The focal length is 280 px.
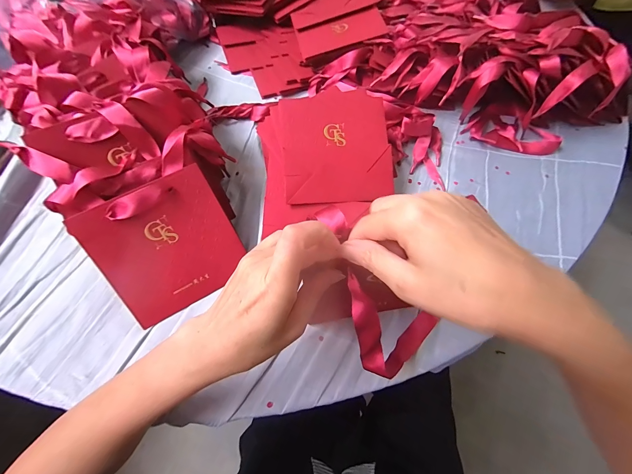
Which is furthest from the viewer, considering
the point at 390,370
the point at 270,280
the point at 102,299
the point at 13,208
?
the point at 13,208

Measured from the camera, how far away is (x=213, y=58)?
0.53 metres

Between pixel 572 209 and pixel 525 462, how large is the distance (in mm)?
920

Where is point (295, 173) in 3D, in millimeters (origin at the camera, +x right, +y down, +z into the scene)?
(-25, -78, 343)

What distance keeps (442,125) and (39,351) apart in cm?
61.4

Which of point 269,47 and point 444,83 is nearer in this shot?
point 444,83

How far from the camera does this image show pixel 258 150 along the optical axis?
1.417 feet

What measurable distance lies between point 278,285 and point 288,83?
1.383 ft

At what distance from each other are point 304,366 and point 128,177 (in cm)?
27.5

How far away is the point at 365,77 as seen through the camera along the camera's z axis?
0.46 metres

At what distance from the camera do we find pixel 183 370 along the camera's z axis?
196 millimetres

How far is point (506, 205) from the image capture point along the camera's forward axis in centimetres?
38.5

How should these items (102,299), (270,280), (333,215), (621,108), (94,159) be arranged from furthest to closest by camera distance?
(621,108) → (102,299) → (94,159) → (333,215) → (270,280)

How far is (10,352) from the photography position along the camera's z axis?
0.31 m

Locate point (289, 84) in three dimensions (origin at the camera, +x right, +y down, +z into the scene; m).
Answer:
(-0.045, -0.257, 0.474)

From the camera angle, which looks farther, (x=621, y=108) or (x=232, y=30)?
(x=232, y=30)

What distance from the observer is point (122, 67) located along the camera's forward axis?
0.36 metres

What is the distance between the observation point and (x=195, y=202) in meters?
0.32

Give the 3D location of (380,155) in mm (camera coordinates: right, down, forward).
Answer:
(83, -104, 359)

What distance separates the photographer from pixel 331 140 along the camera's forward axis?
360mm

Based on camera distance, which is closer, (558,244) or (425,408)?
(558,244)

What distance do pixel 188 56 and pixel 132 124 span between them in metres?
0.34

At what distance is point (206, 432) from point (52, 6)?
45.70 inches
